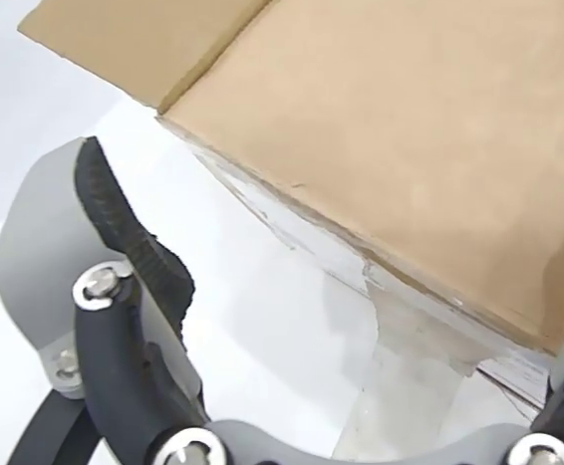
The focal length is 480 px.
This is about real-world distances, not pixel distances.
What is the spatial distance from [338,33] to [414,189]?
71 mm

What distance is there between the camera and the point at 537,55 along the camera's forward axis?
147 mm

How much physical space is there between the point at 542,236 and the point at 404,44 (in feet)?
0.276

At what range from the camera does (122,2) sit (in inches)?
8.16

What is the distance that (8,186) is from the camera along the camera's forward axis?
1363 mm

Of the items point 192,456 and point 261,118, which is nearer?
point 192,456

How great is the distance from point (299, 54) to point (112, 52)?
0.256 feet

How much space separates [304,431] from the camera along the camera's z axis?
289 mm

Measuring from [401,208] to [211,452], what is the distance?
9.6 centimetres

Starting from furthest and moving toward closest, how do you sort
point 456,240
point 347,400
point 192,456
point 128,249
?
1. point 347,400
2. point 456,240
3. point 128,249
4. point 192,456

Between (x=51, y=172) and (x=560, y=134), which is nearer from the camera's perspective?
(x=51, y=172)

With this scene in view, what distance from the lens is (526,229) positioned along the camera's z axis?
0.132 m

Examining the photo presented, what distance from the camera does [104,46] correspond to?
199mm

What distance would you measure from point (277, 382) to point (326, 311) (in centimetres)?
4.9

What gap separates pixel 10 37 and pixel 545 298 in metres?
1.870

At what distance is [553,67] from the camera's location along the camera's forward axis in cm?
14.5

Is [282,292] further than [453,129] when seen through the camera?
Yes

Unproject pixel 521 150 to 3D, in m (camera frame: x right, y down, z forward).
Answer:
(0.076, -0.025, 0.141)

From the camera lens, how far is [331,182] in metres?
0.156

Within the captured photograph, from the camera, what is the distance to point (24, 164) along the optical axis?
4.506 ft

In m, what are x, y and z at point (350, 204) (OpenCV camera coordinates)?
(0.022, -0.009, 0.152)

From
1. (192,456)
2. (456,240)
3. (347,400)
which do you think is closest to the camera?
(192,456)

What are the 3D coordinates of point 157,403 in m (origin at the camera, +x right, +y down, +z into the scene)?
(-0.018, 0.025, 0.077)
